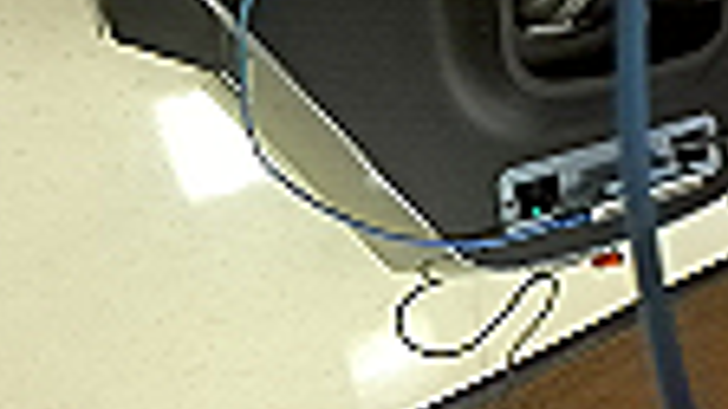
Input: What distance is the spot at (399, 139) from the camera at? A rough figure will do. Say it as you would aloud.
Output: Thirty-nine centimetres
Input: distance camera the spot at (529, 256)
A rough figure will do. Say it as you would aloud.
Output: Forty-three centimetres
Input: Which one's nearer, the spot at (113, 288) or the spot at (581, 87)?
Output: The spot at (581, 87)
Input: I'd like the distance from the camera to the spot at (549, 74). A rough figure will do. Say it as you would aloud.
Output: Forty-four centimetres
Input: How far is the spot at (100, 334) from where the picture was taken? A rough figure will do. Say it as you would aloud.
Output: Seventy centimetres
